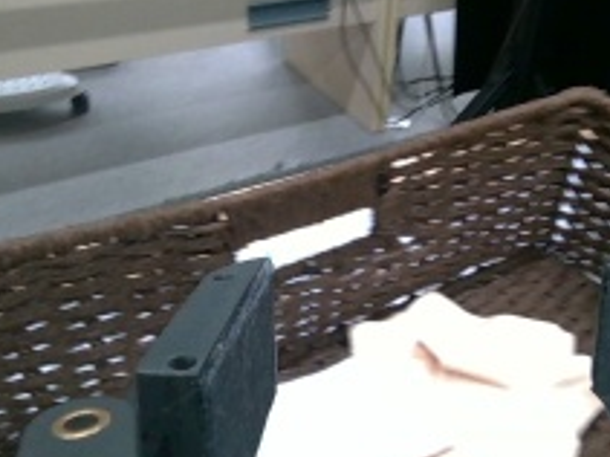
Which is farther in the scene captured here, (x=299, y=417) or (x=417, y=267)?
(x=417, y=267)

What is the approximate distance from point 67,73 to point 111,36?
0.718 m

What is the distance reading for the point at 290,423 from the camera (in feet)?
0.956

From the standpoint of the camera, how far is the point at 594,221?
379 mm

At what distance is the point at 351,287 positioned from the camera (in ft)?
1.123

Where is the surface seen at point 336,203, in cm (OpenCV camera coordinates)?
(1.7, -1.2, 31.2)

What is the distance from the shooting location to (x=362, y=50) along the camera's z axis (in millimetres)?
1730

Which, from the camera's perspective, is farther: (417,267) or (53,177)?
(53,177)

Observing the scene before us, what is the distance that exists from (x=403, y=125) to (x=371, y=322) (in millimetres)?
1536

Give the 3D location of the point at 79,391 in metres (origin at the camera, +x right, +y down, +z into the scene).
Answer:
(-0.102, 0.075, 0.294)

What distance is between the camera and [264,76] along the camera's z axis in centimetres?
210.6

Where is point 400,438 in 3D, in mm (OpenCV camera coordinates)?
(46, 100, 290)

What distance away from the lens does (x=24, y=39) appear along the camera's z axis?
4.415ft

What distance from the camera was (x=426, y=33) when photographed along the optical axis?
72.46 inches

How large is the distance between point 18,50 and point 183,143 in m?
0.497

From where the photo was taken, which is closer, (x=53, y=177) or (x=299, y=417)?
(x=299, y=417)

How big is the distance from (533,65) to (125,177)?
3.418 feet

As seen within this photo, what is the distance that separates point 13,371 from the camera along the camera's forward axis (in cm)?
27.4

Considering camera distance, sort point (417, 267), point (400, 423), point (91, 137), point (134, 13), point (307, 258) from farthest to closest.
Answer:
1. point (91, 137)
2. point (134, 13)
3. point (417, 267)
4. point (307, 258)
5. point (400, 423)

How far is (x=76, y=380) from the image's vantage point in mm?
290

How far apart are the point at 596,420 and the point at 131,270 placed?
0.243 metres

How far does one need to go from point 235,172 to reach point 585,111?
4.375ft

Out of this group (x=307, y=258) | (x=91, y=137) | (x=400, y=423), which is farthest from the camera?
(x=91, y=137)
